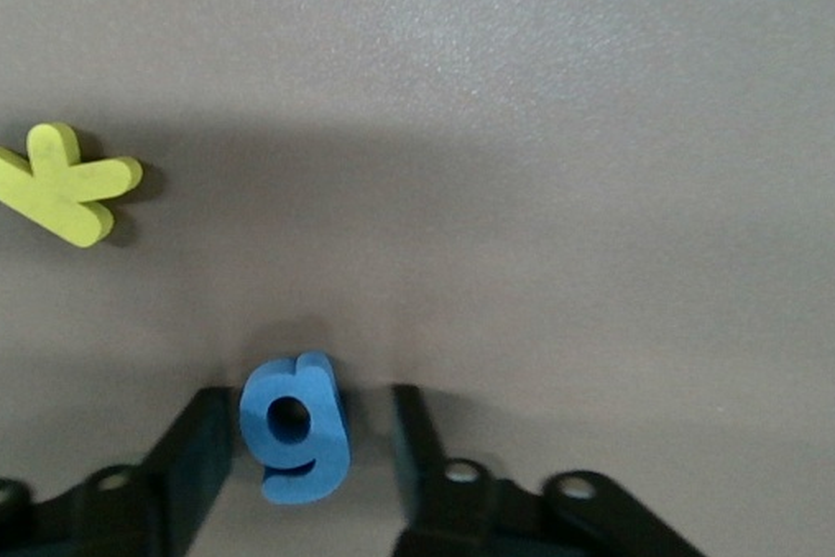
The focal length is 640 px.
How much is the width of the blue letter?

0.9 inches wide.

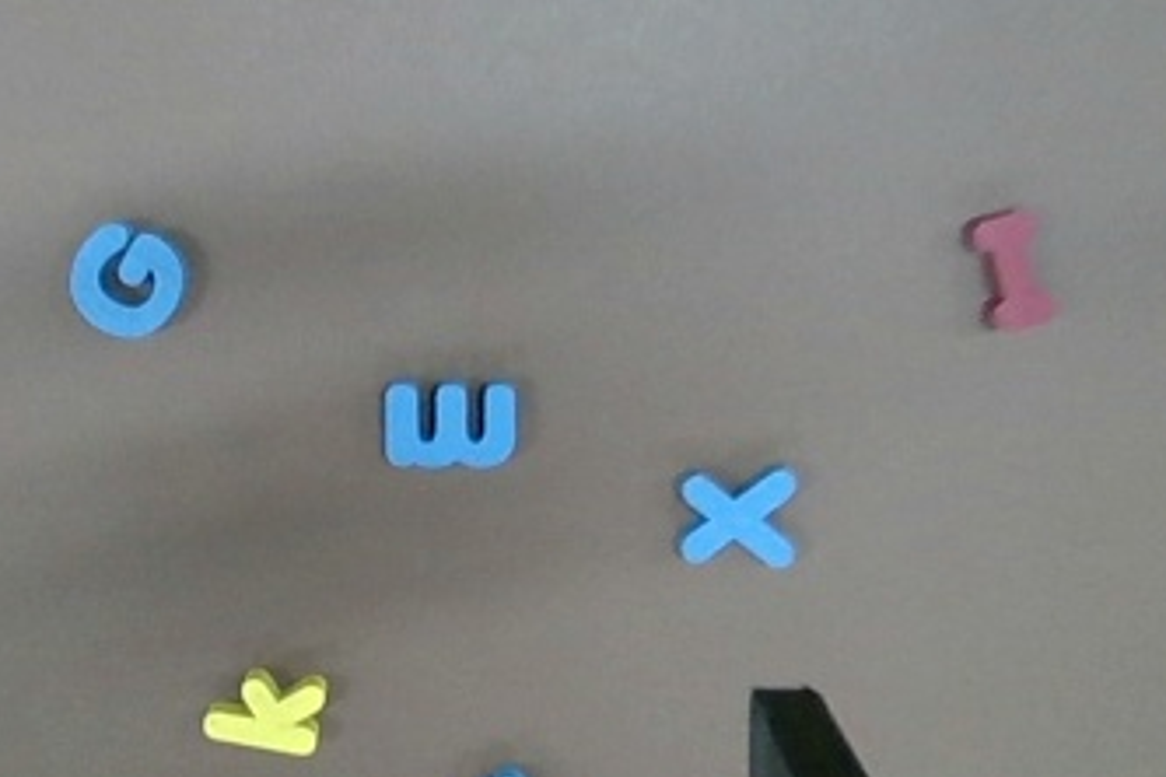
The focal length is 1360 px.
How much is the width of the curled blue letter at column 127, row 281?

1.3 inches wide.

